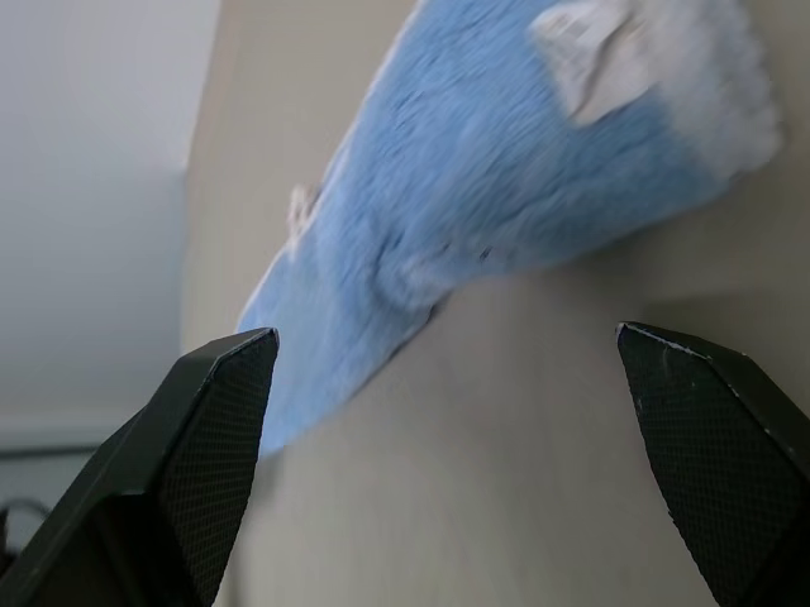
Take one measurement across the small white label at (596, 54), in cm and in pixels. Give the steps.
True size ≈ 1.5 cm
Endpoints: (552, 74), (639, 35)
Size in the image = sqrt((639 - 552)^2 + (74 - 35)^2) = 95 px
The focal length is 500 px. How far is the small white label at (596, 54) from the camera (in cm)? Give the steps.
Distance = focal length * true size / size in the image = 500 * 1.5 / 95 = 7.9 cm
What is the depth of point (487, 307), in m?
0.125
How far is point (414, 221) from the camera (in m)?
0.122
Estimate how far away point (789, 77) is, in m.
0.073
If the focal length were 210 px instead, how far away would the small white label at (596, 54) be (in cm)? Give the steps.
Distance = focal length * true size / size in the image = 210 * 1.5 / 95 = 3.3 cm
